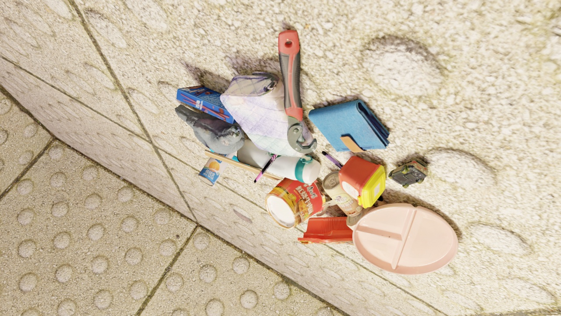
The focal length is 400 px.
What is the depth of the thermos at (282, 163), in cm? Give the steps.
Edge pixels: (237, 150), (319, 173)
Physical size across the line of sight ≈ 21.0 cm
Size in pixels = √((319 − 237)² + (173 − 150)²) = 85 px
Distance from the camera = focal length × physical size ÷ size in pixels = 400 × 21.0 ÷ 85 = 98.8 cm
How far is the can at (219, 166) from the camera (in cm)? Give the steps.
Edge pixels: (235, 151), (210, 185)
Physical size across the line of sight ≈ 12.2 cm
Size in pixels = √((235 − 210)² + (185 − 151)²) = 42 px
Distance from the camera = focal length × physical size ÷ size in pixels = 400 × 12.2 ÷ 42 = 116.2 cm
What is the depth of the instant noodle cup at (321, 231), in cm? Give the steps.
Edge pixels: (297, 238), (352, 236)
Physical size across the line of sight ≈ 15.3 cm
Size in pixels = √((352 − 297)² + (238 − 236)²) = 55 px
Distance from the camera = focal length × physical size ÷ size in pixels = 400 × 15.3 ÷ 55 = 111.3 cm
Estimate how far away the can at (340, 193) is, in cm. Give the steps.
Edge pixels: (327, 174), (354, 216)
Physical size across the line of sight ≈ 11.8 cm
Size in pixels = √((354 − 327)² + (216 − 174)²) = 50 px
Distance from the camera = focal length × physical size ÷ size in pixels = 400 × 11.8 ÷ 50 = 94.4 cm
